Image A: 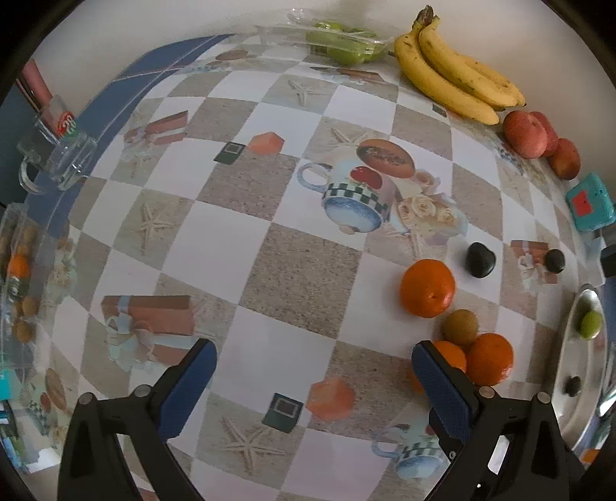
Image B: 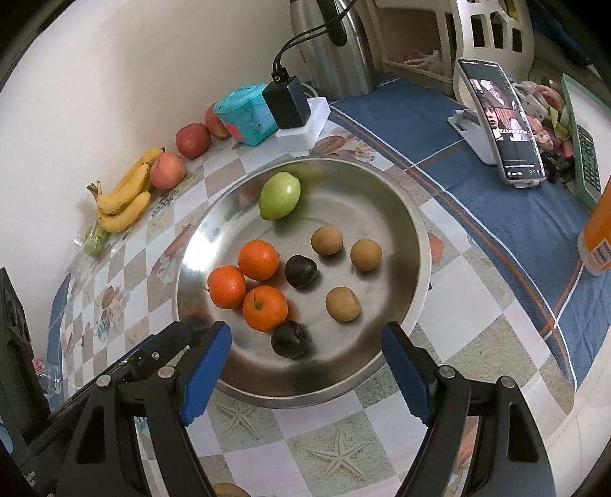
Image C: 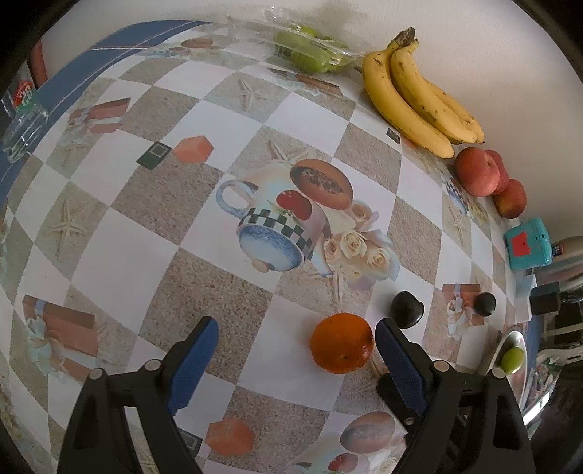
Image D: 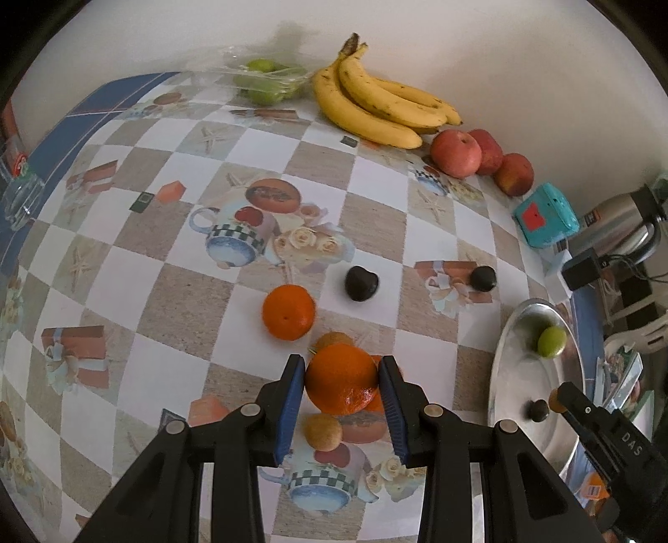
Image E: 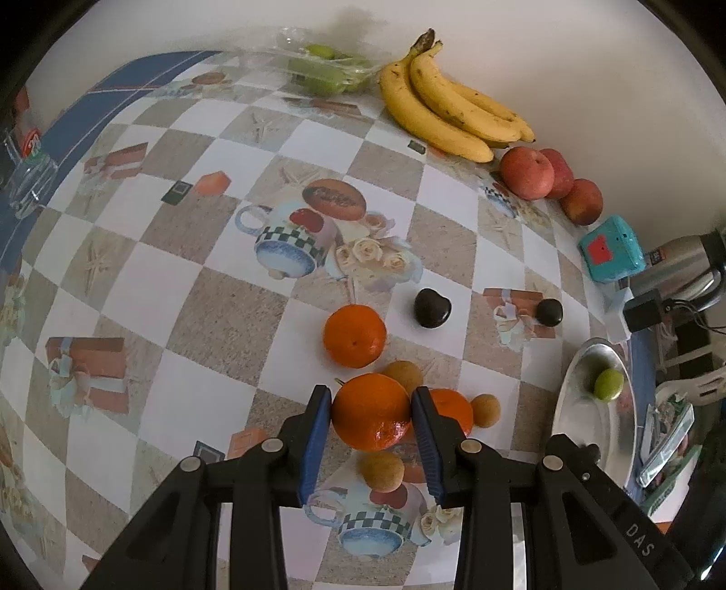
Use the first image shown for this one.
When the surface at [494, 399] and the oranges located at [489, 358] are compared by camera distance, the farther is the oranges located at [489, 358].
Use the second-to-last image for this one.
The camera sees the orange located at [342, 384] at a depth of 10.6 cm.
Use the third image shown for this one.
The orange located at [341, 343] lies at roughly 11.1 cm from the camera.
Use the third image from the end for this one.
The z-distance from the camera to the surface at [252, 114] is 16.5 cm.
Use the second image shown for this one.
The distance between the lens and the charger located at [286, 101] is 23.9 cm.
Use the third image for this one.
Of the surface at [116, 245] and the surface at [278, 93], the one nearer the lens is the surface at [116, 245].
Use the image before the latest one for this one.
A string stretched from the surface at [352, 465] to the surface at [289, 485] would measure 4.8 cm.
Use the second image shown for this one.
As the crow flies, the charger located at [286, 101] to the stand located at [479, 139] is 25.4 cm.
